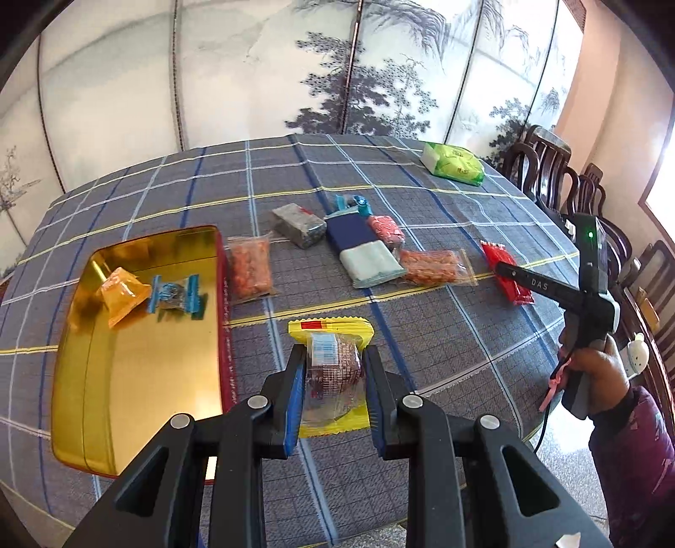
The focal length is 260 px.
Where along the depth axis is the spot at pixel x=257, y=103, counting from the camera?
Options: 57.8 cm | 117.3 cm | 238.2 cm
57.8 cm
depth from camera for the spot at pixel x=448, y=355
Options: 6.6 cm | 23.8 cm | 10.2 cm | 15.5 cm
23.8 cm
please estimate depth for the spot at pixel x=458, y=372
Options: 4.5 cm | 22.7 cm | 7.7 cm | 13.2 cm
22.7 cm
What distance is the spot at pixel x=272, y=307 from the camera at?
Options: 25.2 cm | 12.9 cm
25.2 cm
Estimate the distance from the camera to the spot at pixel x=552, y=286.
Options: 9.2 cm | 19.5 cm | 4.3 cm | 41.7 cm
19.5 cm
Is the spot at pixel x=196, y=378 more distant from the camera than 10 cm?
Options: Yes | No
Yes
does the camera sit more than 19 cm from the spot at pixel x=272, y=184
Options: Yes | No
Yes
